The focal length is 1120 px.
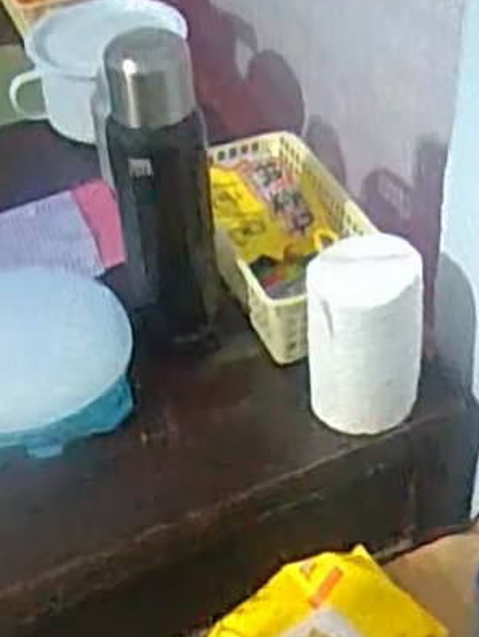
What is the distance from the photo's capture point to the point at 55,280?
1001mm

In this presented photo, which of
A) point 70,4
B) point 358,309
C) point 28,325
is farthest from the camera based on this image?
point 70,4

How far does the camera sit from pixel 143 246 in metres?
1.026

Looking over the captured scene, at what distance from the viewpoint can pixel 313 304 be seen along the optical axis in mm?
864

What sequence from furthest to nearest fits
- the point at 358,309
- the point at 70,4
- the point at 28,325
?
the point at 70,4, the point at 28,325, the point at 358,309

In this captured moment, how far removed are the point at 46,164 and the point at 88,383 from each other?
0.577 m

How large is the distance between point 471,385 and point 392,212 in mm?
359

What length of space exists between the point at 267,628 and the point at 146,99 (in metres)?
0.406

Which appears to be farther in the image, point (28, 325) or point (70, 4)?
point (70, 4)

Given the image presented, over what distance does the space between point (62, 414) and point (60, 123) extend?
1.711 ft

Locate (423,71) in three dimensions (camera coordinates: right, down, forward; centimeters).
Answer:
(23.9, -32.1, 143.7)

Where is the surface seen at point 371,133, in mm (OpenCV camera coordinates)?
(187, -263, 1574)

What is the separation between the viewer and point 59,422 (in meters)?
0.870

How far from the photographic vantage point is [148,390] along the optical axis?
97.8 centimetres

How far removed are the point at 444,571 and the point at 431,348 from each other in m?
0.185

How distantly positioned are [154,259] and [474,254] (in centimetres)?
30.6

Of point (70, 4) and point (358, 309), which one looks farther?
point (70, 4)

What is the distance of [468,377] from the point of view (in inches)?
37.09

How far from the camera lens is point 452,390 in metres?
0.953

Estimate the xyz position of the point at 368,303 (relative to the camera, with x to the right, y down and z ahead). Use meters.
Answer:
(0.097, -0.012, 0.837)

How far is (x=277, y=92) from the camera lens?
1446 mm

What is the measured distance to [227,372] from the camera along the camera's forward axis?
981 millimetres
